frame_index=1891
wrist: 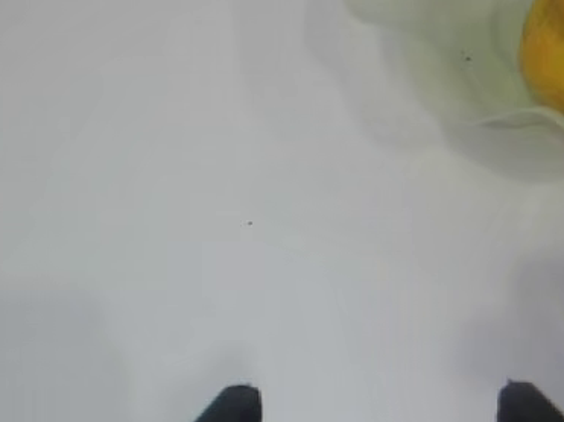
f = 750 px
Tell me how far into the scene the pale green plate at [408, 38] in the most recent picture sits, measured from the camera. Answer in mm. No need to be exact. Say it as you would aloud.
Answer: three hundred twenty-four millimetres
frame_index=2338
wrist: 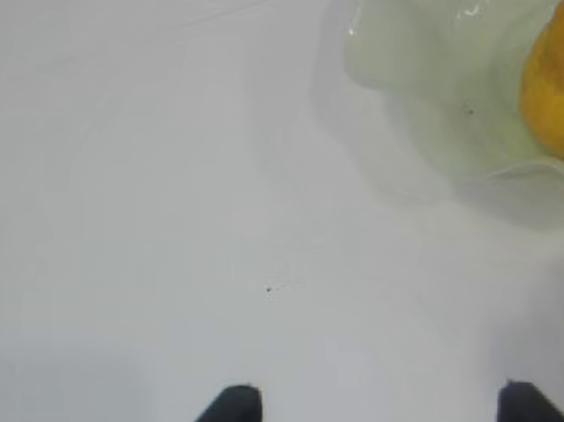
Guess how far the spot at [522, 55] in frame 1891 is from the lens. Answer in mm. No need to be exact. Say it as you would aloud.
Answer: three hundred eighteen millimetres
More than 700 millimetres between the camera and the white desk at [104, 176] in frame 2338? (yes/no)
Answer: no
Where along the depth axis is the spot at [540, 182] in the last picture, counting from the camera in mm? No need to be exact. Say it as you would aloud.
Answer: three hundred thirty-four millimetres
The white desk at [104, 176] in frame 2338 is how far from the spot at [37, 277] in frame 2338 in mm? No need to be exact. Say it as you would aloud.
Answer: sixty-three millimetres
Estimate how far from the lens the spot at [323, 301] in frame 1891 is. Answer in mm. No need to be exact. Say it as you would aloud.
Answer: three hundred nineteen millimetres
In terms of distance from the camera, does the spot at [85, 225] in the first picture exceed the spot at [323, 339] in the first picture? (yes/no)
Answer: yes
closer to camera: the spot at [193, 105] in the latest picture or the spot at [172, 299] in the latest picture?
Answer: the spot at [172, 299] in the latest picture
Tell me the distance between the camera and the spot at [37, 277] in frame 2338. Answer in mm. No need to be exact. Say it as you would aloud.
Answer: three hundred ninety-six millimetres
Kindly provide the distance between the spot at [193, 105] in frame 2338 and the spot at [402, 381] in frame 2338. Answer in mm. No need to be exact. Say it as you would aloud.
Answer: two hundred three millimetres
